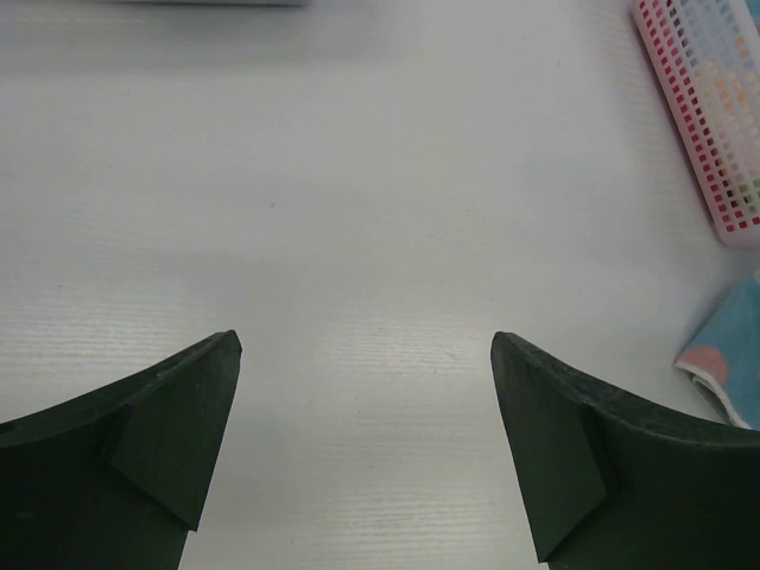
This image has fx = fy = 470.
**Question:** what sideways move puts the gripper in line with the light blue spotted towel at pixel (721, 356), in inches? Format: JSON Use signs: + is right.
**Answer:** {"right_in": 11.9}

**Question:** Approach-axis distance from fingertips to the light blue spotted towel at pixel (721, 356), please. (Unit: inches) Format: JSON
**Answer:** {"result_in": 5.0}

